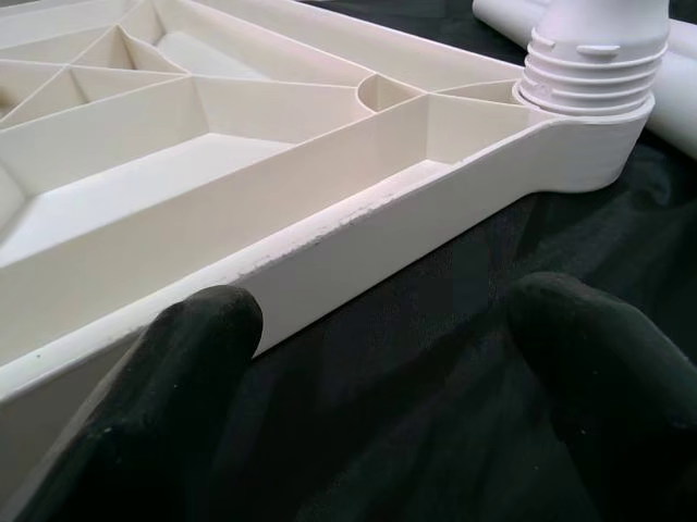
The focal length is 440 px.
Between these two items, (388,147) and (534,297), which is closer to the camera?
(534,297)

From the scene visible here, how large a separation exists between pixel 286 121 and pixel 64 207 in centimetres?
11.1

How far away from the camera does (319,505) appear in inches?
4.12

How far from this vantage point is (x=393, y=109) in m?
0.18

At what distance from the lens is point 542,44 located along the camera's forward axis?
0.16 m

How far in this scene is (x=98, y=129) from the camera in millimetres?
209

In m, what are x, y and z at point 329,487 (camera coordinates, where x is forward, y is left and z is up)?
(0.107, 0.004, -0.057)

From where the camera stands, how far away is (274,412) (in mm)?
121

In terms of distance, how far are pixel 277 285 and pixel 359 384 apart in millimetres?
38

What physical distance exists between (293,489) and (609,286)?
0.384ft

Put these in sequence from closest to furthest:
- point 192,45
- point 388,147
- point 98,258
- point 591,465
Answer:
point 591,465
point 98,258
point 388,147
point 192,45

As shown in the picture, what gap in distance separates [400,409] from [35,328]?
109 millimetres

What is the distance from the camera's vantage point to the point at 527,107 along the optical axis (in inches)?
6.53

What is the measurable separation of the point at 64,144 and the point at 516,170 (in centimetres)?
20.1

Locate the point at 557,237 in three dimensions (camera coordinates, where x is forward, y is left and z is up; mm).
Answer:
(165, -80, 7)

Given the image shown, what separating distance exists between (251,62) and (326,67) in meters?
0.08

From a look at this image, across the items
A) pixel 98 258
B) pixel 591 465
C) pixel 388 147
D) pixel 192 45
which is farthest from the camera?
pixel 192 45

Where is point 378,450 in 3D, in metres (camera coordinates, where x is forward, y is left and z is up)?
(0.113, -0.008, -0.051)

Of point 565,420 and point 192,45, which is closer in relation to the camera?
point 565,420

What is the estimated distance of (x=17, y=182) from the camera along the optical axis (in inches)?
7.80

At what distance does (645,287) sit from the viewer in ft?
0.47

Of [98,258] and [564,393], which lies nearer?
[564,393]

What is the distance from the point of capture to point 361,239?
0.13 m
